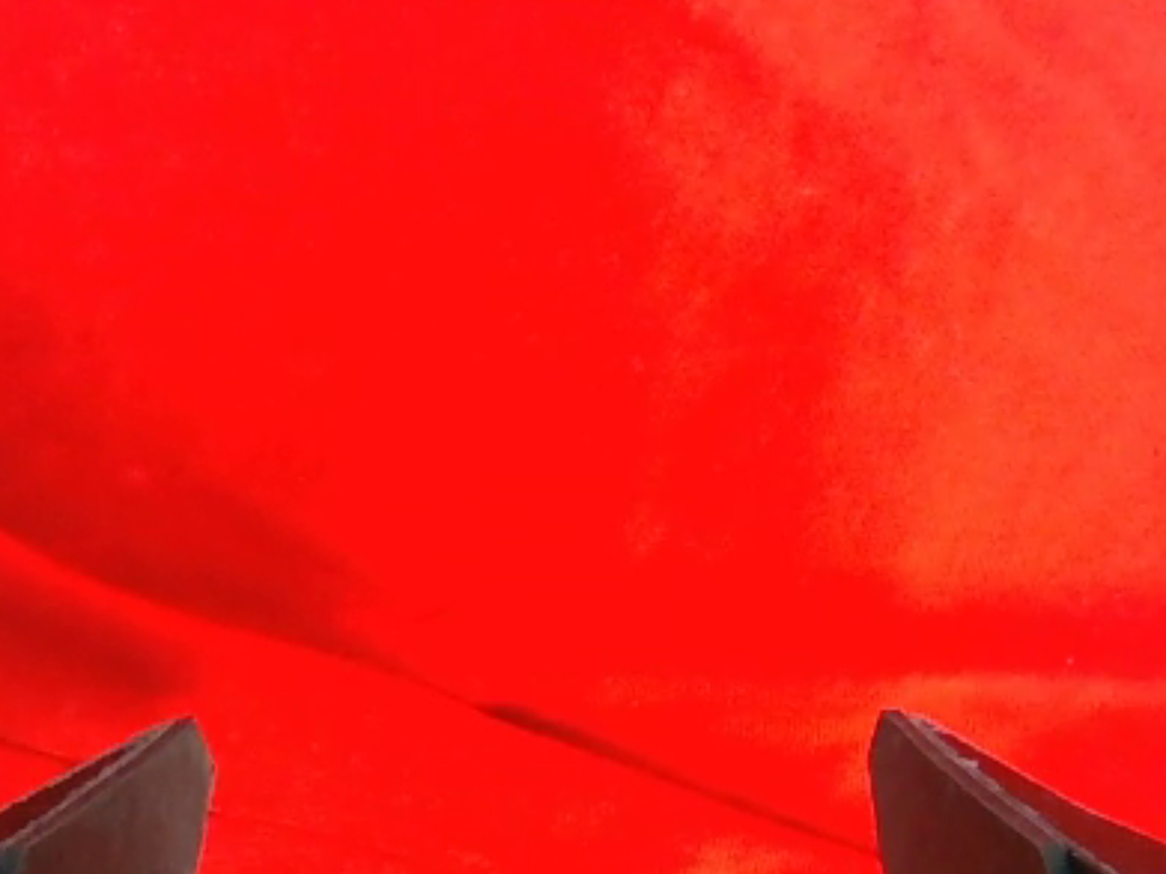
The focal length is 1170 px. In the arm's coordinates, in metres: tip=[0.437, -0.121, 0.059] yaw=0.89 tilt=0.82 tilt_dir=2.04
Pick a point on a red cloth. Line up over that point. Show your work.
Red cloth: at (526, 353)
Spot straight below the gripper: (427, 683)
Gap right in the image ~ 0.017 m
Gap up in the image ~ 0.054 m
Image right, in the arm's axes = (cos(yaw), sin(yaw)) = (cos(0.89), sin(0.89)) = (0.629, 0.777)
Image up, in the arm's axes = (-sin(yaw), cos(yaw)) = (-0.777, 0.629)
Move = gap right * image right + gap up * image up = 0.017 * (0.629, 0.777) + 0.054 * (-0.777, 0.629) = (-0.031, 0.047) m
Target = tip + move = (0.437, -0.121) + (-0.031, 0.047) = (0.406, -0.074) m
Length of the move = sqrt((-0.031)**2 + 0.047**2) = 0.056 m
Lined up before the move (within 0.02 m)? 0.056 >= 0.02, so no
